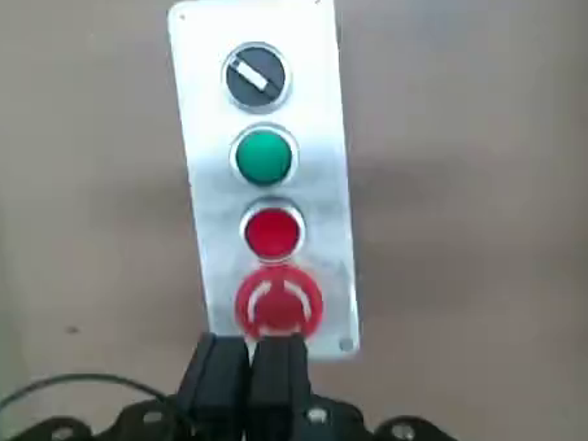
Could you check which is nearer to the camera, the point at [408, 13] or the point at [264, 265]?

the point at [264, 265]

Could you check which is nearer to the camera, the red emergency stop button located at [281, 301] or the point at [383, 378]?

the red emergency stop button located at [281, 301]

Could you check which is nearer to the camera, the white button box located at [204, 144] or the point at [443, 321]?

the white button box located at [204, 144]

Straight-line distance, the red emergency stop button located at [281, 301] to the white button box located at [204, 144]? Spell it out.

eight centimetres

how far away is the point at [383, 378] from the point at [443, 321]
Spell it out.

five centimetres

